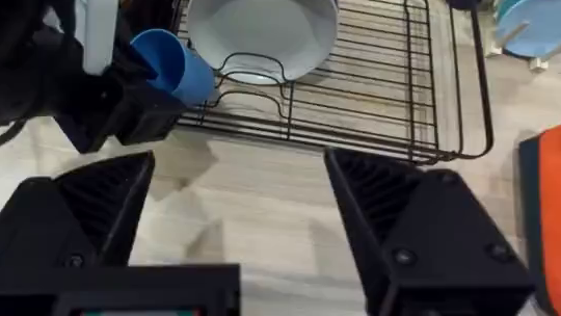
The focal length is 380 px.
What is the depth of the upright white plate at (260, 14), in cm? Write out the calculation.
Real span ≈ 16.9 cm
Edge pixels: (188, 21), (337, 21)
Apparent span = 337 − 188 = 149 px
Depth = focal length × real span ÷ apparent span = 380 × 16.9 ÷ 149 = 43.1 cm
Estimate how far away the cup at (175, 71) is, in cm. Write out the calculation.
Real span ≈ 10.4 cm
Edge pixels: (135, 37), (208, 98)
Apparent span = √((208 − 135)² + (98 − 37)²) = 95 px
Depth = focal length × real span ÷ apparent span = 380 × 10.4 ÷ 95 = 41.6 cm
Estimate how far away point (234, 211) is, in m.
0.446
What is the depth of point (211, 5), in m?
0.439
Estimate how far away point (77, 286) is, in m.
0.101
